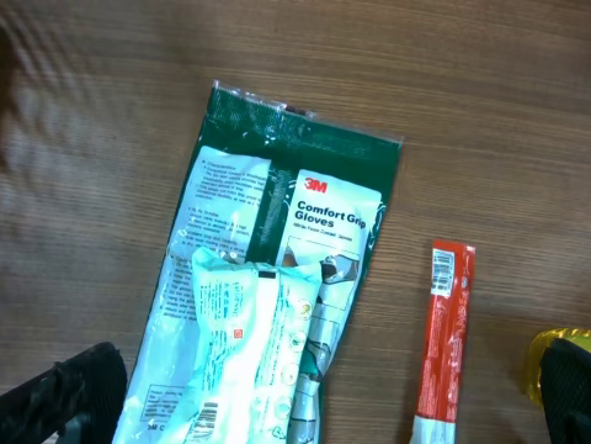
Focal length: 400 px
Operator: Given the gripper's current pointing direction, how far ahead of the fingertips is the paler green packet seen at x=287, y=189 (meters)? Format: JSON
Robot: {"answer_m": 0.183}
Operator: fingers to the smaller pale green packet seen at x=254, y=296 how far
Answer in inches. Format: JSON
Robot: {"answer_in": 5.9}
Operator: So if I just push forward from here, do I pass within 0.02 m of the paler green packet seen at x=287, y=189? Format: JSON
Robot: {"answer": false}
